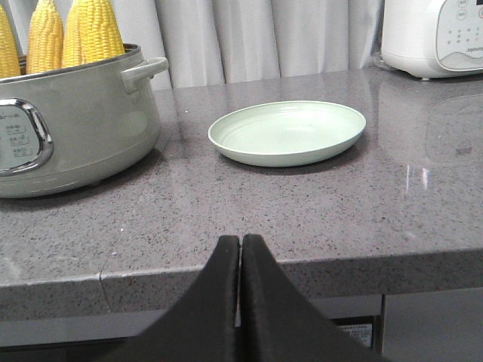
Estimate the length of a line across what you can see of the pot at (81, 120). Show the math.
True size: about 12.0 cm
Endpoints: (67, 69), (98, 180)
Size in pixels = sqrt((98 - 67)^2 + (180 - 69)^2) = 115 px
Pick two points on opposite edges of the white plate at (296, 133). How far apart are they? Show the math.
True size: about 18.8 cm
Endpoints: (208, 133), (361, 133)
Size in pixels = 361 - 208 = 153 px
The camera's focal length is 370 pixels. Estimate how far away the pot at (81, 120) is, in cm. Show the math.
Distance = focal length * true size / size in pixels = 370 * 12.0 / 115 = 38.6 cm
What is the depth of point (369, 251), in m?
0.28
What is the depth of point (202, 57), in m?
0.84
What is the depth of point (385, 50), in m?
0.76
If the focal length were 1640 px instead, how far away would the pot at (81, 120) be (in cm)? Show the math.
Distance = focal length * true size / size in pixels = 1640 * 12.0 / 115 = 171.1 cm
